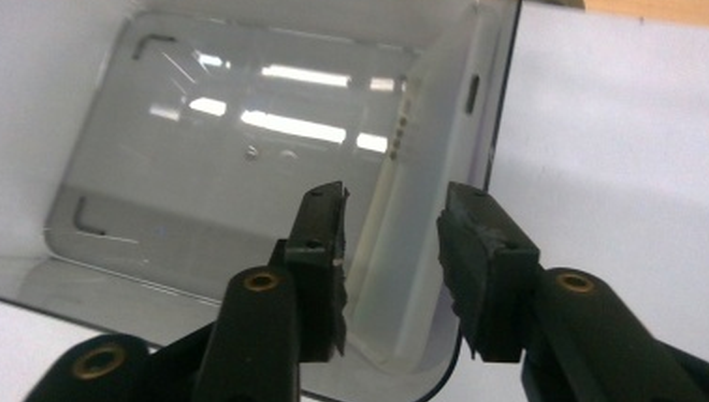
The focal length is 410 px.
The 3D distance between point column 184, row 277 and point column 47, row 109 comes to twelve centimetres.
The 3D distance between point column 259, row 12 and point column 152, row 251 comes to sixteen centimetres.
The 3D distance between point column 120, row 245 and point column 496, row 376 comes to twenty-one centimetres.
The estimated depth of point column 47, row 109 from the camera is twenty-two centimetres.
The camera sees point column 120, row 245 at a depth of twenty-three centimetres.
Point column 259, row 12 has a depth from the camera of twenty-five centimetres.
